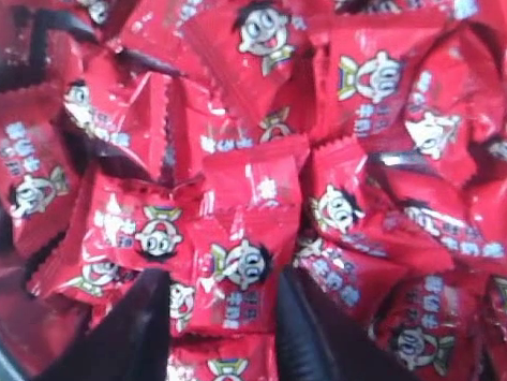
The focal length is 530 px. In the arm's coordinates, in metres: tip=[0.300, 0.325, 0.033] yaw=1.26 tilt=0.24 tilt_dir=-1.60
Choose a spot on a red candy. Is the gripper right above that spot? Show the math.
Red candy: pixel (12, 138)
Where the gripper would land: (238, 261)
Gap right in the picture ≈ -0.064 m
Gap up in the picture ≈ 0.026 m
Picture right, in the arm's axes = (cos(yaw), sin(yaw)) = (cos(1.26), sin(1.26)) = (0.306, 0.952)
Picture up, in the arm's axes = (-sin(yaw), cos(yaw)) = (-0.952, 0.306)
Move = gap right · picture right + gap up · picture up = -0.064 · (0.306, 0.952) + 0.026 · (-0.952, 0.306) = (-0.044, -0.053) m
Goal = tip + move = (0.300, 0.325) + (-0.044, -0.053) = (0.256, 0.272) m
Distance to move = √((-0.044)² + (-0.053)²) = 0.069 m
Lined up (within 0.02 m)? 0.069 ≥ 0.02, so no
